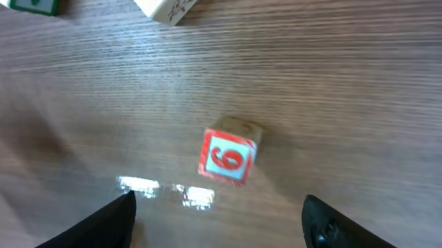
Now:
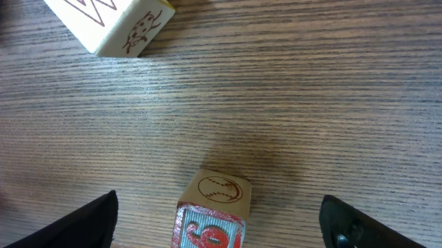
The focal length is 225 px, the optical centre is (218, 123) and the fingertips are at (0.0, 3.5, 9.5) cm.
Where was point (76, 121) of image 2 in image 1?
[123, 78]
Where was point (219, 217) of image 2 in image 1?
[236, 141]
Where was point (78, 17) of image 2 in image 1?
out of view
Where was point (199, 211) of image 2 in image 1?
[221, 138]
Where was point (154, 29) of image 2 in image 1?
[190, 2]
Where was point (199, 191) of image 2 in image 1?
[221, 126]
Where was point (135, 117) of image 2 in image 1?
[171, 74]
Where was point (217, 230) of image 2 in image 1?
[234, 153]
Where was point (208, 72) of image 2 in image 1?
[230, 37]
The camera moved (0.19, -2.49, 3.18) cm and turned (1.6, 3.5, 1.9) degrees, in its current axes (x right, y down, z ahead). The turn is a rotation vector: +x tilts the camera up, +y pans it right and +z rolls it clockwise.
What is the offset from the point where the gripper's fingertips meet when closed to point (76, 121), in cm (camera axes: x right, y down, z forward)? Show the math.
In image 1: (123, 78)
Lens distortion: small
Corrected for the turn = (123, 78) rotated by (-1.6, -3.5, -1.9) degrees = (106, 87)
Shift in y = 87 − 121 = -34 px
Pixels from centre = 87 − 123 = -36 px
Depth = (focal length × move down − pixels from centre × move ahead) / shift = (225 × (-2.49) − (-36) × 3.18) / (-34) = (-560.25 − (-114.48)) / (-34) = -445.77 / (-34) = 13.1 cm
Right of the camera = (x − centre x) × depth / focal length = (76 − 218) × 13.1 / 225 = -8.3 cm
Down from the camera = (y − centre y) × depth / focal length = (121 − 123) × 13.1 / 225 = -0.1 cm
From the fingertips = (right, down, depth) − fingertips = (-8.3, -0.1, 13.1) − (0.0, 3.5, 9.5) = (-8.3, -3.6, 3.6) cm
Between the fingers? no
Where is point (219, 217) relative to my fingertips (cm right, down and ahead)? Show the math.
In image 1: (236, 141)
Lens distortion: small
Corrected for the turn = (236, 141) rotated by (-1.6, -3.5, -1.9) degrees = (223, 147)
Shift in y = 147 − 217 = -70 px
Pixels from centre = 147 − 123 = 24 px
Depth = (focal length × move down − pixels from centre × move ahead) / shift = (225 × (-2.49) − 24 × 3.18) / (-70) = (-560.25 − 76.32) / (-70) = -636.57 / (-70) = 9.1 cm
Right of the camera = (x − centre x) × depth / focal length = (219 − 218) × 9.1 / 225 = 0.0 cm
Down from the camera = (y − centre y) × depth / focal length = (217 − 123) × 9.1 / 225 = 3.8 cm
From the fingertips = (right, down, depth) − fingertips = (0.0, 3.8, 9.1) − (0.0, 3.5, 9.5) = (0.0, 0.3, -0.4) cm
Between the fingers? yes
